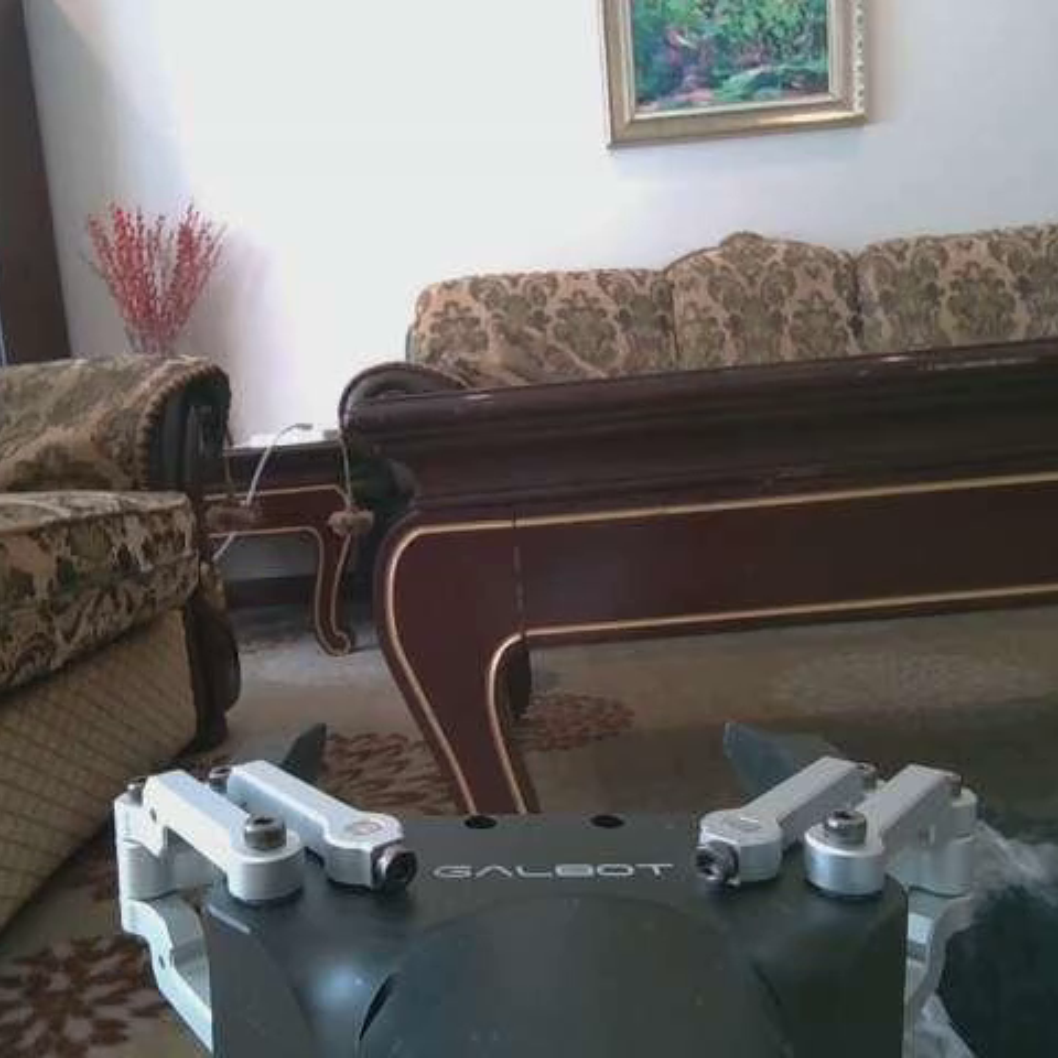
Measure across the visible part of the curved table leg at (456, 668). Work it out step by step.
Real span ~ 10.8 cm
Opposite edges: (396, 675), (525, 660)
Apparent span = sqrt((525 - 396)**2 + (675 - 660)**2) = 130 px
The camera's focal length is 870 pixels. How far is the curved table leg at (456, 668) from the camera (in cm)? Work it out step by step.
Distance from the camera = focal length * real span / apparent span = 870 * 10.8 / 130 = 72.3 cm
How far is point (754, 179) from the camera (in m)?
2.708
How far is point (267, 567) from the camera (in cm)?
276.9
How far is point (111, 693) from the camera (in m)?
1.094
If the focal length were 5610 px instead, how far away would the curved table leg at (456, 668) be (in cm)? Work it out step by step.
Distance from the camera = focal length * real span / apparent span = 5610 * 10.8 / 130 = 466.1 cm
